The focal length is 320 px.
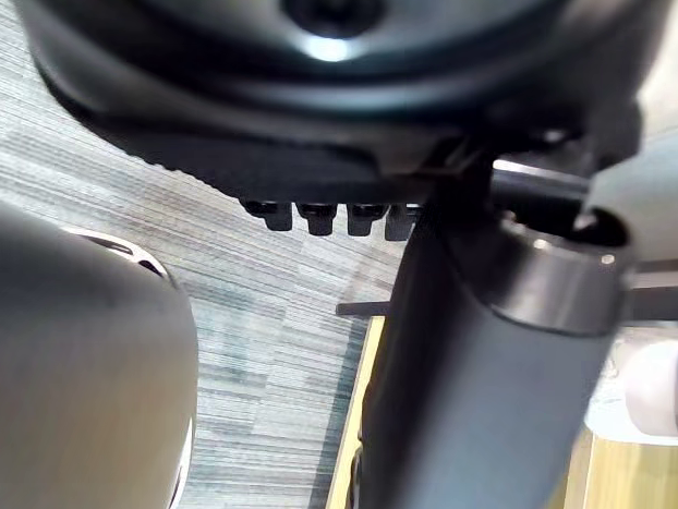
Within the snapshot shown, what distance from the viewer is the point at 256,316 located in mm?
563

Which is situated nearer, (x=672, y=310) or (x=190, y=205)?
(x=672, y=310)

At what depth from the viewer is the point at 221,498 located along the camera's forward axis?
20.34 inches

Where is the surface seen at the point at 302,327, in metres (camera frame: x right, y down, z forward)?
(-0.068, 0.135, 0.595)

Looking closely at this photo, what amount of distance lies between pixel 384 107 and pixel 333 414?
25.67 inches

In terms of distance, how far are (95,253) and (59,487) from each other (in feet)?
0.25

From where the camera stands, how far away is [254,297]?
563mm

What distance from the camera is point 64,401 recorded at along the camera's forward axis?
0.10 metres

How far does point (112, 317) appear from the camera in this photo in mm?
121

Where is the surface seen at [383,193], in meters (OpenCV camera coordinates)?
(0.008, -0.011, 0.060)

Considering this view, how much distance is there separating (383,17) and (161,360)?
15.9 centimetres

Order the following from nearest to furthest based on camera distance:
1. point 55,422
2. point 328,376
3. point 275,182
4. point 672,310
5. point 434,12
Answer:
point 434,12 → point 275,182 → point 55,422 → point 672,310 → point 328,376

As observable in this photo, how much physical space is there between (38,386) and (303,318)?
0.52 m

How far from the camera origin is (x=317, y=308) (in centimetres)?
61.1

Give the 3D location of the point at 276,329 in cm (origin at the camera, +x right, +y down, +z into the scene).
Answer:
(-11.2, 13.4, 57.6)

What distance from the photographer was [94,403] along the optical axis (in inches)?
4.24

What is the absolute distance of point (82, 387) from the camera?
10.3 centimetres

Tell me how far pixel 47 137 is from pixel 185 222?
0.651ft

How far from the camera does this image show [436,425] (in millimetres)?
43

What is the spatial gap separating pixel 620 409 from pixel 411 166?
0.26 m

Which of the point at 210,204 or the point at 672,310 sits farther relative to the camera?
the point at 210,204

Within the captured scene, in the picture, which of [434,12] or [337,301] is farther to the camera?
[337,301]

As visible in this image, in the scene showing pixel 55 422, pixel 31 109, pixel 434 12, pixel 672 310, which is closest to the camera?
pixel 434 12
